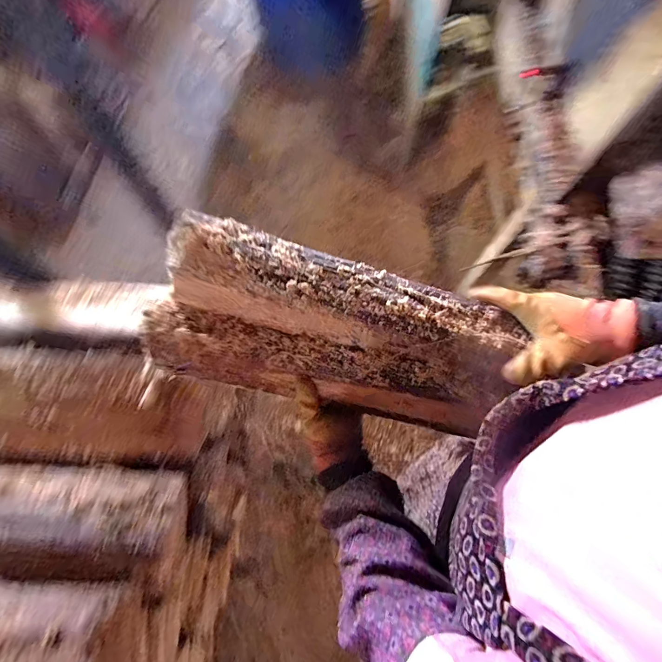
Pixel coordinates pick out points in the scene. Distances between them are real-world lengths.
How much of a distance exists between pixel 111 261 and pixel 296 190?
3.422ft

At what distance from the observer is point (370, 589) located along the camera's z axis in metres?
0.34

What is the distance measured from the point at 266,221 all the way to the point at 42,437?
1.22 meters

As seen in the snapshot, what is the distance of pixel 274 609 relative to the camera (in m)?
1.19

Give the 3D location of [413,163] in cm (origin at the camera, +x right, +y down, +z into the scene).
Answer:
(38.0, -77.7, 162.7)

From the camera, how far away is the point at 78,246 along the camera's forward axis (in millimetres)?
1730

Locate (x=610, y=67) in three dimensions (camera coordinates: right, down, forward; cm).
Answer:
(45.9, -43.3, 57.6)

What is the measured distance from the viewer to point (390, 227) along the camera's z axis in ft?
5.14

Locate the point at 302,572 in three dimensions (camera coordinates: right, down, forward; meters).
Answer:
(-0.103, 0.869, 1.266)

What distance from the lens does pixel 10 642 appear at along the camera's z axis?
1.427ft

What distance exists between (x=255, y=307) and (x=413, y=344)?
0.19 metres

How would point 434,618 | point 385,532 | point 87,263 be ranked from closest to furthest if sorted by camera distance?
point 434,618
point 385,532
point 87,263

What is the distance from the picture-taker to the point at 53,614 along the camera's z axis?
462 mm

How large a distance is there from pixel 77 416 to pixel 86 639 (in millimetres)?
374

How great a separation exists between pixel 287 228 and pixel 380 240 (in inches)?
16.90

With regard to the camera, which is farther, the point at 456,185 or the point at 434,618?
the point at 456,185

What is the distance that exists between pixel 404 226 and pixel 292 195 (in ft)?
1.76

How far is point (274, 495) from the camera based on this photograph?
1300 millimetres

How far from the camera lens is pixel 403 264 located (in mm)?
1548

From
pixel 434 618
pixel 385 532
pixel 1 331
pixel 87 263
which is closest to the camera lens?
pixel 434 618

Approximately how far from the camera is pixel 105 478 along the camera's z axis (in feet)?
2.09

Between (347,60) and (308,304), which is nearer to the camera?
(308,304)

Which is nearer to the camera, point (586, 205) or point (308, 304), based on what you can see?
point (308, 304)
